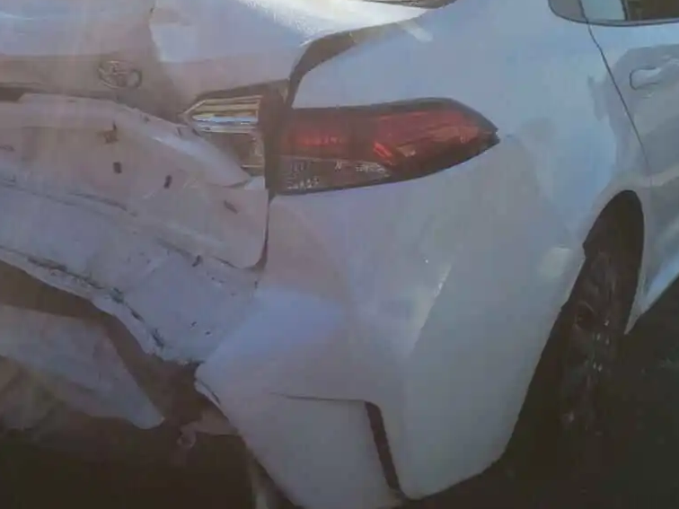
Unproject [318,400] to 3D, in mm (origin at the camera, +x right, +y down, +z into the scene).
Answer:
(-43, 294, 2054)

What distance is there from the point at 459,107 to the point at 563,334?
2.48 ft

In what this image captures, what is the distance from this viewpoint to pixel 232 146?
210 cm

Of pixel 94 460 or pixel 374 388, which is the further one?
pixel 94 460

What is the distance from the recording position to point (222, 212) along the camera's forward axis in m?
2.14

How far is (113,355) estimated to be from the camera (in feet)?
7.66

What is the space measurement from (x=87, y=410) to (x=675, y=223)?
2.10 m

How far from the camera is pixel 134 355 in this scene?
7.05 feet

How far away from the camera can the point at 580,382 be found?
2859mm

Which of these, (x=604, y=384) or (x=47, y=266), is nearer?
(x=47, y=266)

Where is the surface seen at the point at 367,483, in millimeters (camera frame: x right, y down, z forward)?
(59, 479, 2143)

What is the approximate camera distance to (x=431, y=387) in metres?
2.11

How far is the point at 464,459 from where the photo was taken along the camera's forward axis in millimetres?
2280

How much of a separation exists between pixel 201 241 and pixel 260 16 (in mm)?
491

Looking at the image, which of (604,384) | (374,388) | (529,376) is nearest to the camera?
(374,388)

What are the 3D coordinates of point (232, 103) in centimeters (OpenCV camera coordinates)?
(-22, -31, 208)

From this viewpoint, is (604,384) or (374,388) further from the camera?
(604,384)

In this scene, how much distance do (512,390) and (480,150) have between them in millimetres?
578

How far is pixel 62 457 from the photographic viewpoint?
299 centimetres

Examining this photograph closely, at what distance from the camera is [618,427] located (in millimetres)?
3254

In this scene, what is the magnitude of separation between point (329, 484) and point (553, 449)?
91 centimetres

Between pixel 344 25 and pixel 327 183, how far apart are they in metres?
0.35

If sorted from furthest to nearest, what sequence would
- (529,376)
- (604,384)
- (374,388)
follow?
(604,384) > (529,376) > (374,388)
